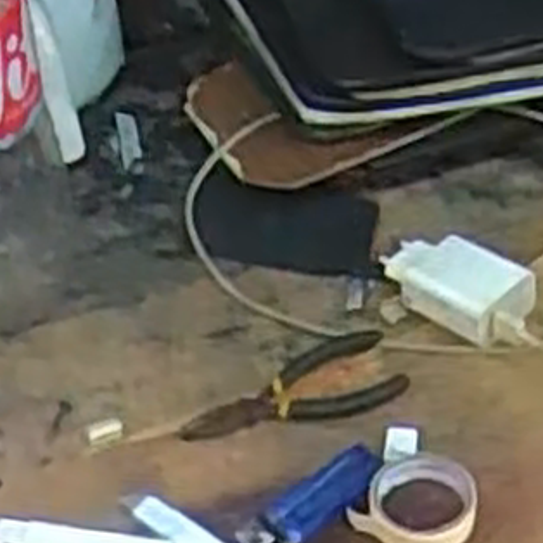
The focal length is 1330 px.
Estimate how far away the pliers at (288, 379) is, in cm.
68.6
